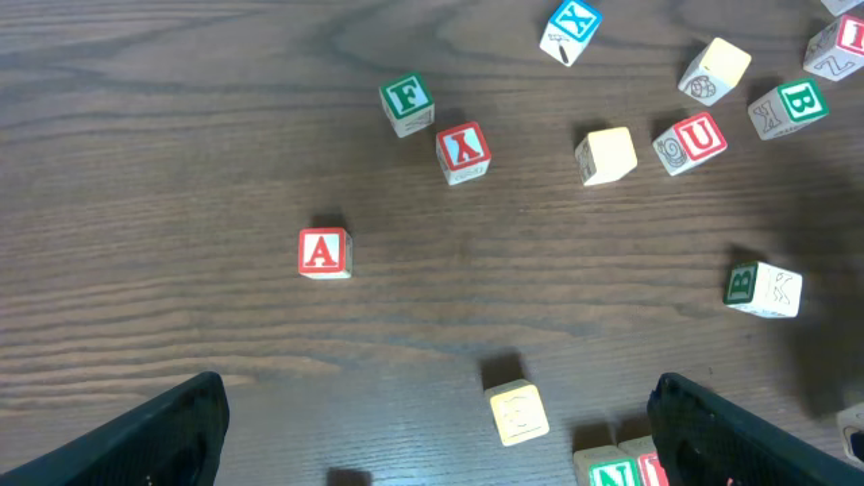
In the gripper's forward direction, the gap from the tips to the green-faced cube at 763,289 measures 6.8 inches.
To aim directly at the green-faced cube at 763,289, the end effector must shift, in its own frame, down.
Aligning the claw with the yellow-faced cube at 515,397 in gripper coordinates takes 2.0 inches to the right and 5.2 inches down.
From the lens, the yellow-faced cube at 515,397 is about 10.6 inches away.
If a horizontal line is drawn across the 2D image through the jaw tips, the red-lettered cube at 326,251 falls above it.
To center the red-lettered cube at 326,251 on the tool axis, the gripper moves 2.8 inches to the left and 2.3 inches down.
